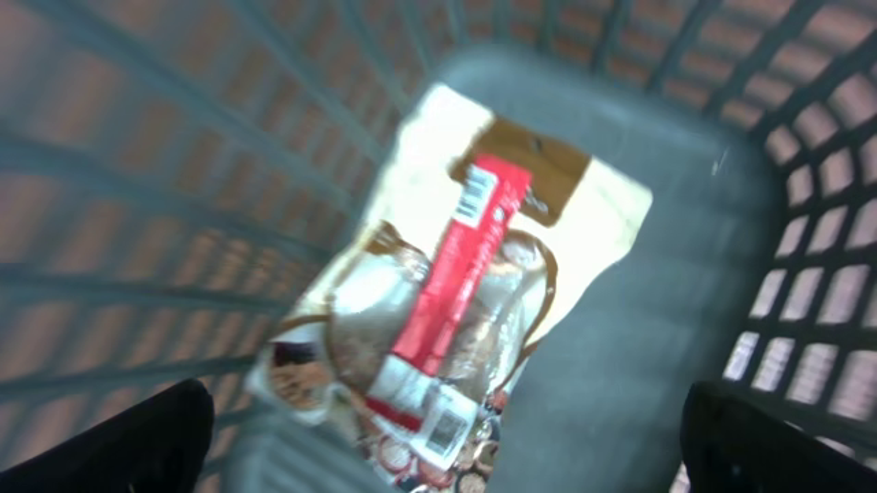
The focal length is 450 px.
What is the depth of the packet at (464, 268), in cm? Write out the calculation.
True span ≈ 21.5 cm
Edges: (356, 446), (545, 137)
Span in pixels = √((545 − 356)² + (446 − 137)²) = 362 px
Distance from the camera = focal length × true span / span in pixels = 450 × 21.5 / 362 = 26.7 cm
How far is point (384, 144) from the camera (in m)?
0.273
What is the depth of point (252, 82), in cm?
16.9
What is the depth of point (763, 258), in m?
0.246
